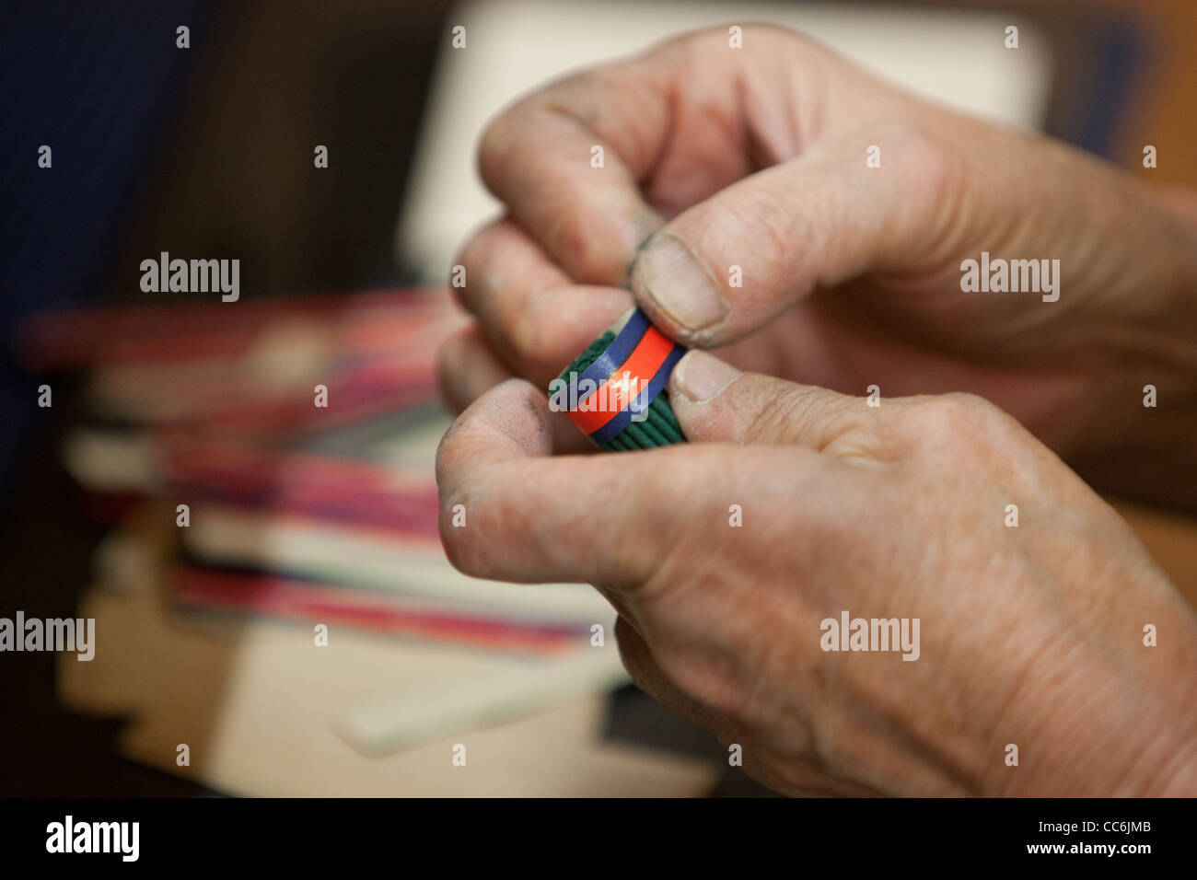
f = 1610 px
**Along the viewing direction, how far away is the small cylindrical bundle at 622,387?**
It's about 27.8 centimeters away.

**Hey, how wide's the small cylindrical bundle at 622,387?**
Around 1.9 centimeters, I'd say.

